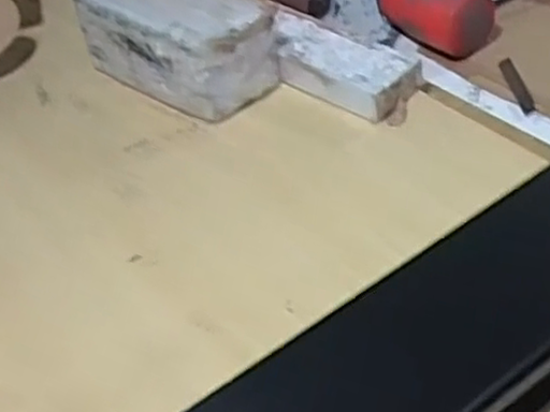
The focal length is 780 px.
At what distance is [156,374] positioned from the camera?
614mm

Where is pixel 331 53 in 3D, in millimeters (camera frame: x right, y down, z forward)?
(61, -165, 852)

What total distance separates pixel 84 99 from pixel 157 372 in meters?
0.412

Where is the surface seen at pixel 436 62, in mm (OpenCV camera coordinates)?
(183, -162, 884)

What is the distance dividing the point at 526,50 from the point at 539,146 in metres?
0.167

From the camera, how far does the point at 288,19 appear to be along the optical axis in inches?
36.04

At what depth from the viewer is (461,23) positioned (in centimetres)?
86.8

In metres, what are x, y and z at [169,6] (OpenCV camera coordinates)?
(-0.106, -0.201, 0.814)

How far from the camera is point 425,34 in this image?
889mm

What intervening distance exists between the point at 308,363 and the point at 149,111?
1.438 feet

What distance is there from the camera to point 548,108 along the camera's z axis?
812 millimetres

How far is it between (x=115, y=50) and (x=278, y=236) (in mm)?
316

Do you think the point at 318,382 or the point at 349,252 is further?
the point at 349,252

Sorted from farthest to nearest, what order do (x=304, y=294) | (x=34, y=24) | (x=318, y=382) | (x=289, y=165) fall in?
(x=34, y=24)
(x=289, y=165)
(x=304, y=294)
(x=318, y=382)

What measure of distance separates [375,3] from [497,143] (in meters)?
0.283

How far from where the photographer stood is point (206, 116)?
2.780 ft

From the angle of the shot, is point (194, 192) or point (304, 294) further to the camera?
point (194, 192)

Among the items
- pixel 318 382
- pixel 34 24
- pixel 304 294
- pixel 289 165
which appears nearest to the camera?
pixel 318 382

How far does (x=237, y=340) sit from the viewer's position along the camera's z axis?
0.638 metres

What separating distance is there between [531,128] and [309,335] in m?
0.396

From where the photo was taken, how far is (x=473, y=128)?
2.614 feet

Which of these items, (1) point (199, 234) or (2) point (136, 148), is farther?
(2) point (136, 148)

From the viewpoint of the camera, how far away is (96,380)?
611mm
